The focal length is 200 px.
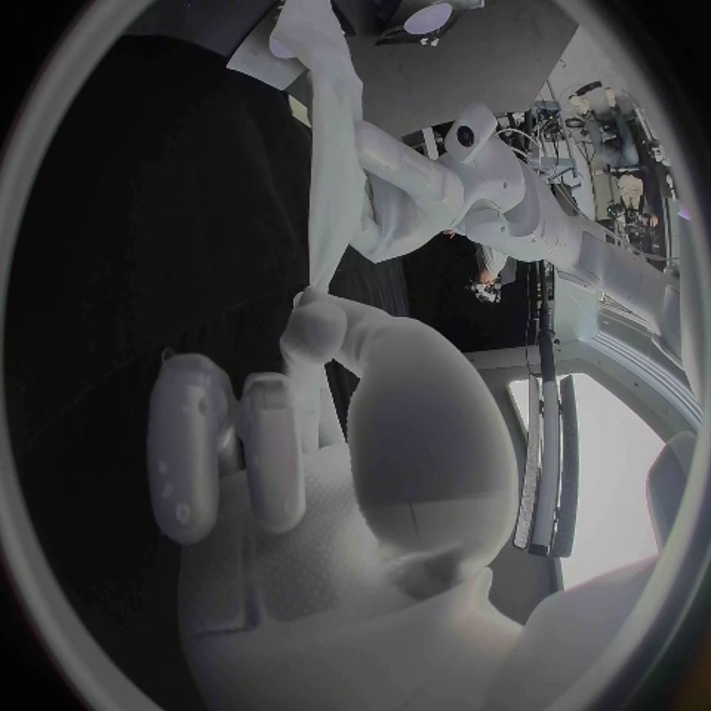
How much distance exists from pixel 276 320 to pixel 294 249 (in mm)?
253

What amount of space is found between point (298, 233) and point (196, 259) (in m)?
0.448

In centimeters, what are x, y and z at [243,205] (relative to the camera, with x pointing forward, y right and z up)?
(49.9, -32.9, 37.2)

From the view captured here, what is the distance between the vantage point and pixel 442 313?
262.1 centimetres

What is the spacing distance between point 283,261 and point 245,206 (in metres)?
0.209

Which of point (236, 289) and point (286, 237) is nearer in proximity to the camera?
point (236, 289)

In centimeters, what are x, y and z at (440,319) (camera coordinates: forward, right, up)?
(266.1, 129.8, 41.2)

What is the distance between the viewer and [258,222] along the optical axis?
0.558 metres

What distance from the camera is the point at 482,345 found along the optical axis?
97.41 inches

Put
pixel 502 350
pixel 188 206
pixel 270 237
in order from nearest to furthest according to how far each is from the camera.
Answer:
pixel 188 206 → pixel 270 237 → pixel 502 350

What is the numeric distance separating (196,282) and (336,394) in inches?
26.95

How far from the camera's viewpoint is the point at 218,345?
1.454ft

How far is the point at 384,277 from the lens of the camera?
5.738 feet

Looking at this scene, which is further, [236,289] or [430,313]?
[430,313]

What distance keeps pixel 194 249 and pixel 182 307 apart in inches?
4.79

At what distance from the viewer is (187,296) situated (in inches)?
14.46

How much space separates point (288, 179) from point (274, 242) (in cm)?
26.4

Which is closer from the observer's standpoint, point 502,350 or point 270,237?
point 270,237

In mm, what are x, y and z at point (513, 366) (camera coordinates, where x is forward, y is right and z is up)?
(1978, 2019, -114)

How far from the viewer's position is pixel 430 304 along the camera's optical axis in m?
2.648

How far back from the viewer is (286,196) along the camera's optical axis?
67.2 centimetres

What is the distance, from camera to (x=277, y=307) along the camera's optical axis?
0.637 metres

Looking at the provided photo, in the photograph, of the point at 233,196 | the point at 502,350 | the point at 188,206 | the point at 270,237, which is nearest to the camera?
the point at 188,206
